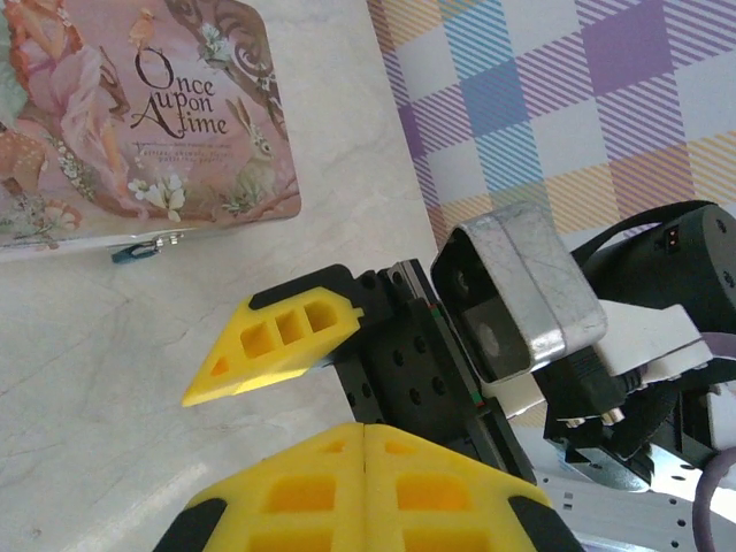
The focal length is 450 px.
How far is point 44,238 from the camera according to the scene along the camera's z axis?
238 mm

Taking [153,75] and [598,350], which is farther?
[153,75]

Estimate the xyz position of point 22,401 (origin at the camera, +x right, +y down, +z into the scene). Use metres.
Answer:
(-0.222, 0.081, 0.292)

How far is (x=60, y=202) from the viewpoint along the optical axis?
0.808 feet

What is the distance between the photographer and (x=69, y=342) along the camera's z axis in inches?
12.45

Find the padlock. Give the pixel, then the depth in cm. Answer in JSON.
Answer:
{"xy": [139, 248], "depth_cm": 31.0}

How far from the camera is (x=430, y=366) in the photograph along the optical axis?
0.161 m

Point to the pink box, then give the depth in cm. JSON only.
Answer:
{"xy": [151, 115], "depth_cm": 29.5}

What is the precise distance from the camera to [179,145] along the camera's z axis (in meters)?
0.307

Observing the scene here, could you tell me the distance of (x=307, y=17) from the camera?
550mm

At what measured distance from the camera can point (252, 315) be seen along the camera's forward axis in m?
0.155

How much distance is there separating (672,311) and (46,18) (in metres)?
0.337

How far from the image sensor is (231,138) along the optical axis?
34.1cm

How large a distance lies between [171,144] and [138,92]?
0.120 feet

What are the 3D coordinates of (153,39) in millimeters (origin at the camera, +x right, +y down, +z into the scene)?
(-140, -160, 301)

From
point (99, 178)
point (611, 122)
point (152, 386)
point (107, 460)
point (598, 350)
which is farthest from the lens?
point (611, 122)

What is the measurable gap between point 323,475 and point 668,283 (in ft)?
0.500

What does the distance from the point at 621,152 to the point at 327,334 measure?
60.3cm

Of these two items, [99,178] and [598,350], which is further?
[99,178]
